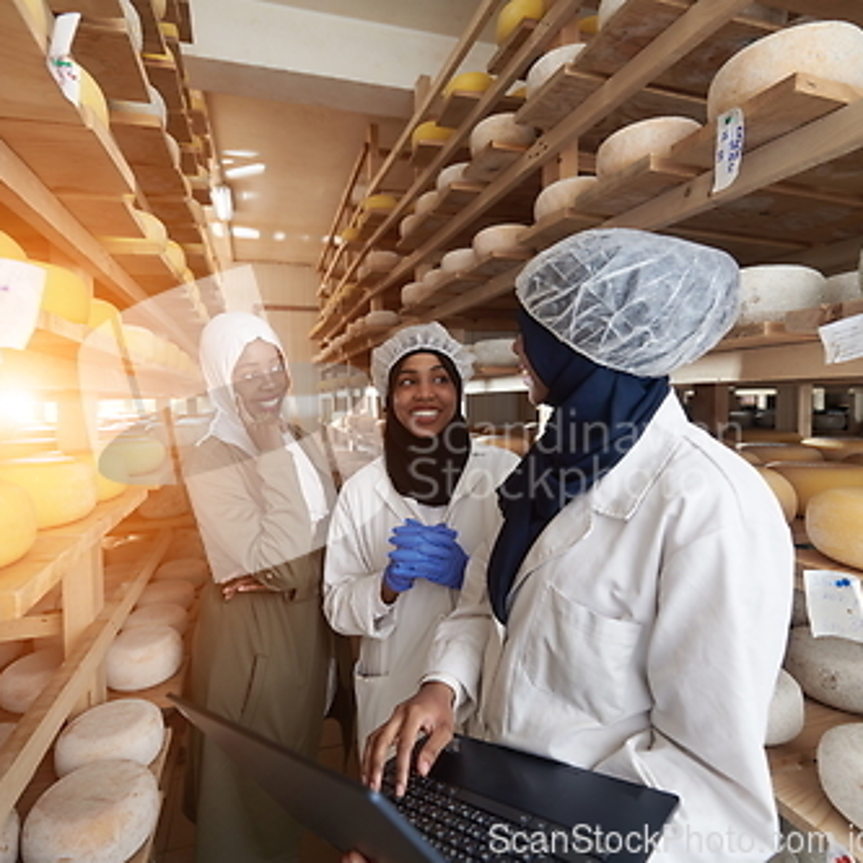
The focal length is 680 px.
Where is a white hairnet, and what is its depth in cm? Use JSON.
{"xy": [633, 299], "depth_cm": 86.9}
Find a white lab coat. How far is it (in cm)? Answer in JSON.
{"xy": [369, 561], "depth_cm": 142.3}
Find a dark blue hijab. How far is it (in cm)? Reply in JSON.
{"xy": [566, 444], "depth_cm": 89.7}
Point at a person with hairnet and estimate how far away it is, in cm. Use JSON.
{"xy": [408, 517], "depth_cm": 136.7}
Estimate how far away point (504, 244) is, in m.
1.970
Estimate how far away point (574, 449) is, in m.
0.888
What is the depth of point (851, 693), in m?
1.230
